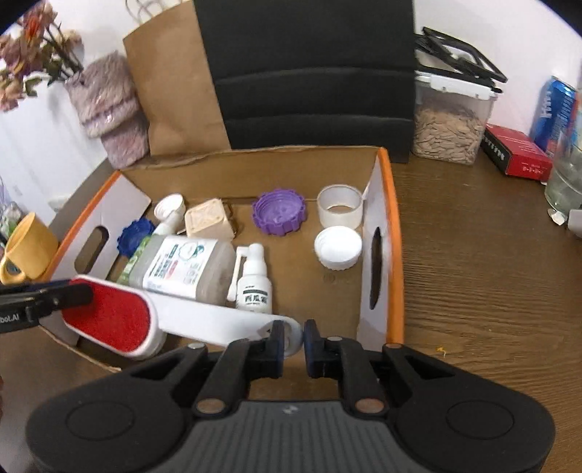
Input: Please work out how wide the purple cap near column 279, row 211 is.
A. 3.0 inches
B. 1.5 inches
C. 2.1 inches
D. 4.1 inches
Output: C. 2.1 inches
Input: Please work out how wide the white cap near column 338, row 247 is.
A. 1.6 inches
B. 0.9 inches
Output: A. 1.6 inches
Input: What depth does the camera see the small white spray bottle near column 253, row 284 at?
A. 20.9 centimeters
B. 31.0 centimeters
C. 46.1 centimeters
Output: A. 20.9 centimeters
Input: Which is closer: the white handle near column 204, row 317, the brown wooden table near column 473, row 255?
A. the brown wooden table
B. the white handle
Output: B. the white handle
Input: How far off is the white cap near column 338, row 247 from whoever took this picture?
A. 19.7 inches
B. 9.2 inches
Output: B. 9.2 inches
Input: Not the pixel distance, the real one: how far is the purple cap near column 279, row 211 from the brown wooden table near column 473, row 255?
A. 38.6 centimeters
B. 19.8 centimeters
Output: B. 19.8 centimeters
